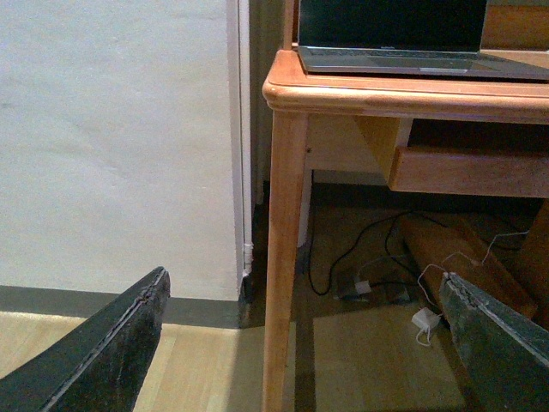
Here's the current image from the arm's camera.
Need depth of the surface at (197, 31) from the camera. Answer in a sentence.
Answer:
By my estimate, the surface at (197, 31) is 58.9 cm from the camera.
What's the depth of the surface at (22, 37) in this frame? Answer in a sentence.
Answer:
The range from the camera to the surface at (22, 37) is 59.8 cm.
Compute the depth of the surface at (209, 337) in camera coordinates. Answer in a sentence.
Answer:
Along the camera's viewing axis, the surface at (209, 337) is 95.0 cm out.
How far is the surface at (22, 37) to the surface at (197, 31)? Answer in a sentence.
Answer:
The estimated distance from the surface at (197, 31) to the surface at (22, 37) is 31.0 cm.
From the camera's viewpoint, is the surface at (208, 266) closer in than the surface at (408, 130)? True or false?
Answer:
False
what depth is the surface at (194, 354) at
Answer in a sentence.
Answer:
The surface at (194, 354) appears at a camera distance of 90.3 cm.
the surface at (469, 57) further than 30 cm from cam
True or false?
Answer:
True
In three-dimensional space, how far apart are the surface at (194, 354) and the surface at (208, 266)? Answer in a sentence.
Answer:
The segment joining the surface at (194, 354) and the surface at (208, 266) has a length of 24.5 cm.
